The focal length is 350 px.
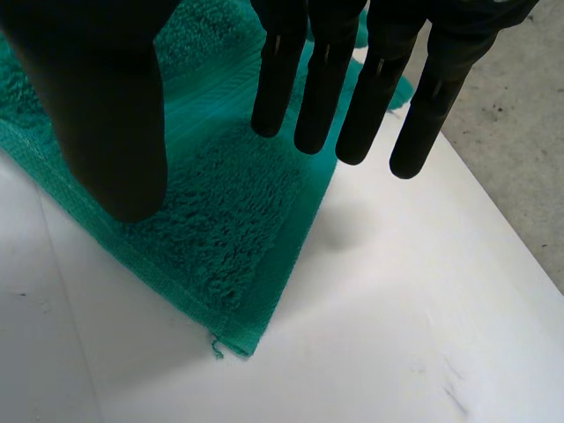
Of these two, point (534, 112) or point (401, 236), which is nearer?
point (401, 236)

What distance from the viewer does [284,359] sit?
5.11 inches

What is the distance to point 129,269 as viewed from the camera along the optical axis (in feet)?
0.377

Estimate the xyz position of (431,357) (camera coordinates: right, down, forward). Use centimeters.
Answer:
(8.2, 8.0, 18.6)

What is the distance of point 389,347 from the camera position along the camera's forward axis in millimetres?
170

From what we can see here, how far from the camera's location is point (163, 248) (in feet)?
0.401

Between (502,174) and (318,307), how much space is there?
0.461 m

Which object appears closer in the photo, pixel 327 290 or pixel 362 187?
pixel 327 290

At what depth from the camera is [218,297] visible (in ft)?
0.408

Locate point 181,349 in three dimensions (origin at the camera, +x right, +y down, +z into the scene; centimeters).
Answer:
(-3.0, 4.4, 10.9)

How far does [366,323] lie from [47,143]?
0.153 meters

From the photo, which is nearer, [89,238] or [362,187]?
[89,238]

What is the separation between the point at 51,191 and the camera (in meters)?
0.110

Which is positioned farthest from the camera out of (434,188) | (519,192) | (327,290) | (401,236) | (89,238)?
(519,192)

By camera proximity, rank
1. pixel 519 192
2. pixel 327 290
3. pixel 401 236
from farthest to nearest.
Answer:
pixel 519 192
pixel 401 236
pixel 327 290

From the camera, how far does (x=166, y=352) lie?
10.5cm

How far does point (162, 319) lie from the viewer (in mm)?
110

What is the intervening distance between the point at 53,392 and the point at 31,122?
3.29 inches

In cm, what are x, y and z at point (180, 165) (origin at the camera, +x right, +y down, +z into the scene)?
(-4.1, -1.8, 14.4)

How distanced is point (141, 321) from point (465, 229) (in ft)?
1.069

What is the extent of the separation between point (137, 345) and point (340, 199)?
146mm

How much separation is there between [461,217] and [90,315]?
35.2cm

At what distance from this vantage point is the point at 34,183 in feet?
0.357
